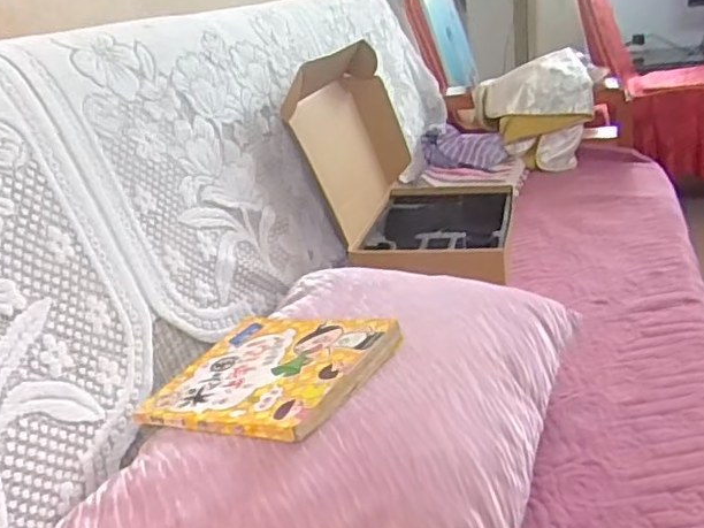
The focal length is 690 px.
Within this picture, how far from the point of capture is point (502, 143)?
1.78 meters

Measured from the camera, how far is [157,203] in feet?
2.60

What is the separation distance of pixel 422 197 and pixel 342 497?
1.02 m

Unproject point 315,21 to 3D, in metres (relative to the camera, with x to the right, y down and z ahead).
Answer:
(-0.073, -0.489, 1.375)

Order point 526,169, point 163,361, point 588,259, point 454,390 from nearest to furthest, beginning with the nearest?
point 454,390, point 163,361, point 588,259, point 526,169

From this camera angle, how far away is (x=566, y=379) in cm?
88.8

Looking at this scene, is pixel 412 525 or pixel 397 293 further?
pixel 397 293

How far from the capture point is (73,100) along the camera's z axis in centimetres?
71.4

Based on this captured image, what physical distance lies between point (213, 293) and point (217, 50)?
0.38 meters

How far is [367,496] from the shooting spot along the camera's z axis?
1.644ft

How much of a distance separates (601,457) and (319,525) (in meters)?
0.40

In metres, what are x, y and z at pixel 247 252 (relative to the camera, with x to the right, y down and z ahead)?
(-0.142, -0.016, 0.938)

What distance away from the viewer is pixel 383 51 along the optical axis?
1.71m

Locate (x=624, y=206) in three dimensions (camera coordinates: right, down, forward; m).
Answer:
(0.595, -0.126, 1.510)

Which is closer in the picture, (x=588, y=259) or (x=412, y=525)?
(x=412, y=525)

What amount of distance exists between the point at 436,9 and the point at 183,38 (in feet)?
5.02

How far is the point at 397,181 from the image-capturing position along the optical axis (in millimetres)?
1533

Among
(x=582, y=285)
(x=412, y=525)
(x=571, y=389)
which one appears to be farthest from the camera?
(x=582, y=285)

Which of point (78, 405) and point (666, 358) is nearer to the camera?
point (78, 405)

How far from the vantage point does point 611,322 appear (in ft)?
3.29

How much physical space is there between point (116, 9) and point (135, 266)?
56.9 cm

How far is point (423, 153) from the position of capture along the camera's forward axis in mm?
1758

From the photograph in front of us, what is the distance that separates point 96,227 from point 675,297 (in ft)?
2.73
